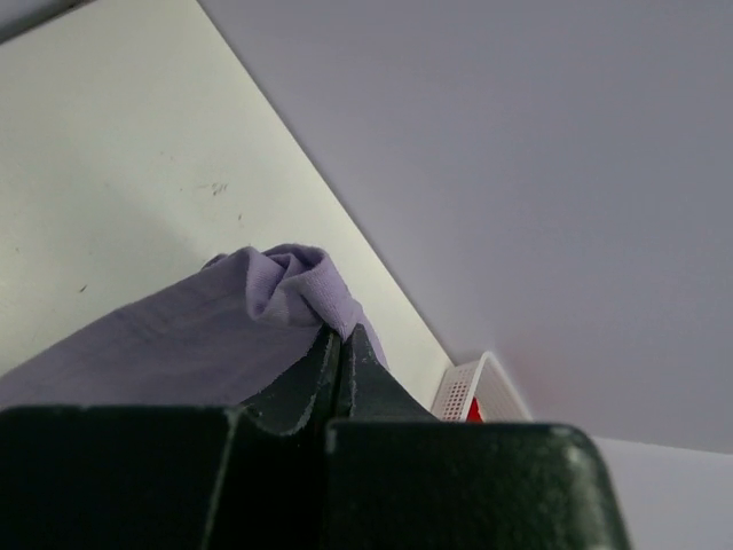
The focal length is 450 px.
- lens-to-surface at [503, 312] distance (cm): 83.3
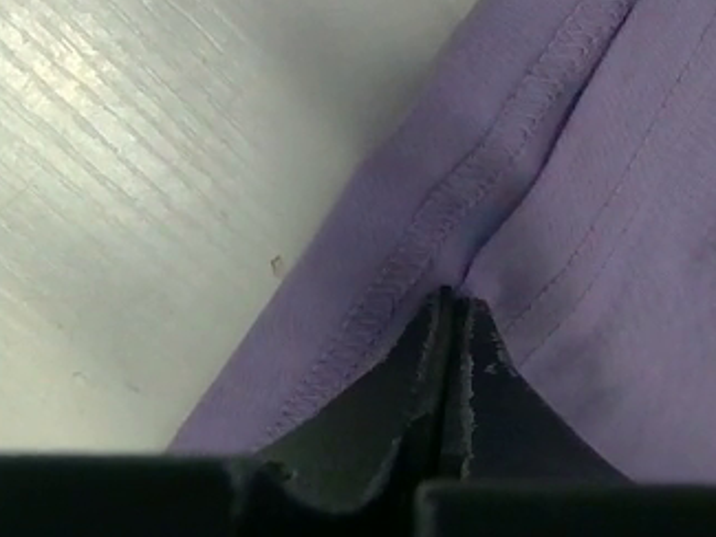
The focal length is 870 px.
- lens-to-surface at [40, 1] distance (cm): 13.3
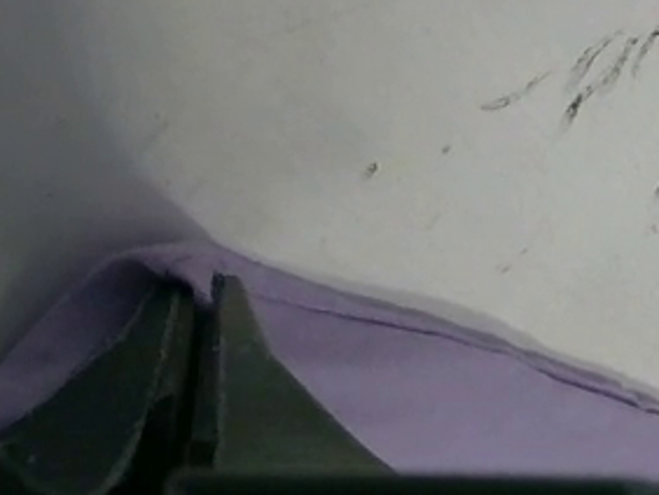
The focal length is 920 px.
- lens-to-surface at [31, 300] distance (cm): 14.2
